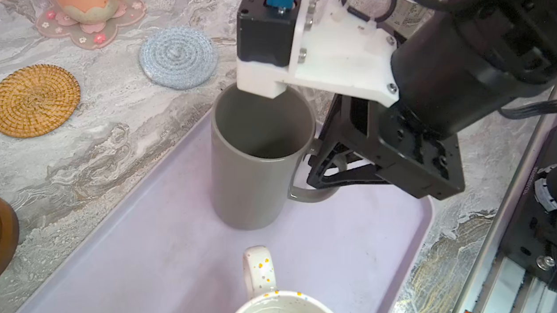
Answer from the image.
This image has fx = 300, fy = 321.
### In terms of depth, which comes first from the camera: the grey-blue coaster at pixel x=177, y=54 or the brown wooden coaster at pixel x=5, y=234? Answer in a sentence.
Of the brown wooden coaster at pixel x=5, y=234 and the grey-blue coaster at pixel x=177, y=54, the one nearer the lens is the brown wooden coaster.

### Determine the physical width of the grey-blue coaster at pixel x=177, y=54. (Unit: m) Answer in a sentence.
The grey-blue coaster at pixel x=177, y=54 has a width of 0.107 meters.

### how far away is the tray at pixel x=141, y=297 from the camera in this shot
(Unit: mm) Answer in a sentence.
From where the picture was taken, the tray at pixel x=141, y=297 is about 284 millimeters away.

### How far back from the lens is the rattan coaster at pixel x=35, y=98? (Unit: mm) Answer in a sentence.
The distance between the lens and the rattan coaster at pixel x=35, y=98 is 372 millimeters.

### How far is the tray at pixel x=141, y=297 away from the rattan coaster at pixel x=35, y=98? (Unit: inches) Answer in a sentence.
A string stretched from the tray at pixel x=141, y=297 to the rattan coaster at pixel x=35, y=98 would measure 10.8 inches.

